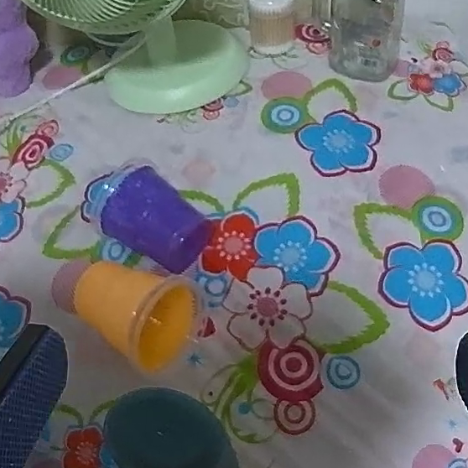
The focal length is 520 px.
- If a marble started at the purple cup at pixel (153,215) and rolled straight toward the right edge of the photo, would it cross the photo's centre line?
- yes
- Were the photo printed and hung upside down on a wall, which of the teal cup at pixel (173,446) or the purple cup at pixel (153,215) would be seen nearer the ceiling?
- the teal cup
